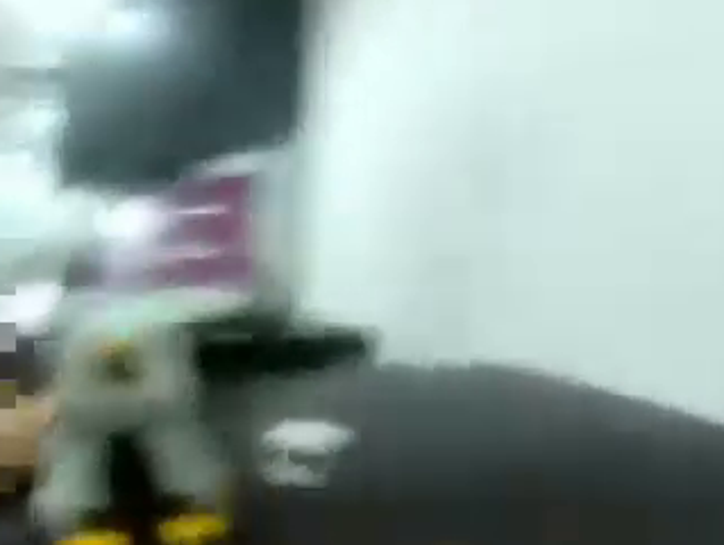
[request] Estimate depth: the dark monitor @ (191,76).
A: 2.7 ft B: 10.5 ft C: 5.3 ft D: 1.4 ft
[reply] A
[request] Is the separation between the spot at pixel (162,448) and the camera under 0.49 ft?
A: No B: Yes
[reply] A
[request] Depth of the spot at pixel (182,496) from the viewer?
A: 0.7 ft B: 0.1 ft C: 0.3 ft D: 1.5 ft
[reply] A
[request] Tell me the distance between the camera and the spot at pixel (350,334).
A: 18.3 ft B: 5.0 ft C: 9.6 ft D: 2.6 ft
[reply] B
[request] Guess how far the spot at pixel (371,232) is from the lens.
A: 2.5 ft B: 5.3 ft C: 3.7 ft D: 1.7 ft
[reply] B
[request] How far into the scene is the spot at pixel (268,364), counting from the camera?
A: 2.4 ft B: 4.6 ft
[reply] B
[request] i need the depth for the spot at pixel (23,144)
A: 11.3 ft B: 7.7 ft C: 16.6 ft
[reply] B
